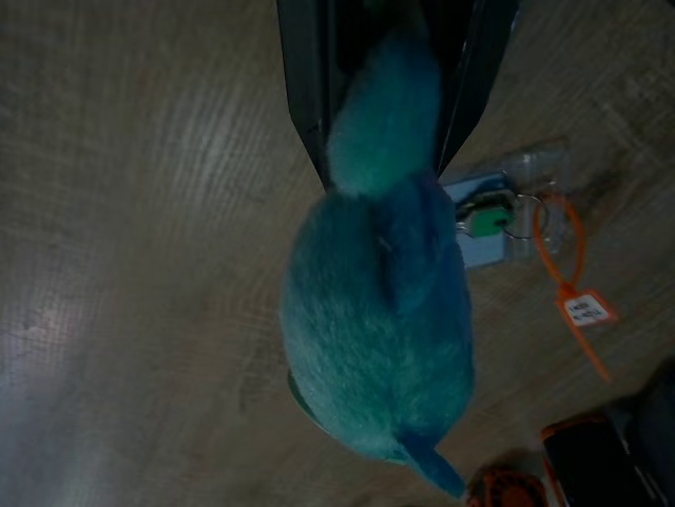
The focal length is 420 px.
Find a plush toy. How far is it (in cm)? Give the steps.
Location: (375, 305)
Endpoints: (288, 270), (462, 263)
Size in pixels = √((462 − 288)² + (270 − 263)²) = 174 px
Actual size ≈ 3.2 cm
Distance from the camera = focal length × actual size / size in pixels = 420 × 3.2 / 174 = 7.7 cm
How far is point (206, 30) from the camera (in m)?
0.124
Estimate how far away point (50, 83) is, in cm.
13.2
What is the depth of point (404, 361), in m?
0.075
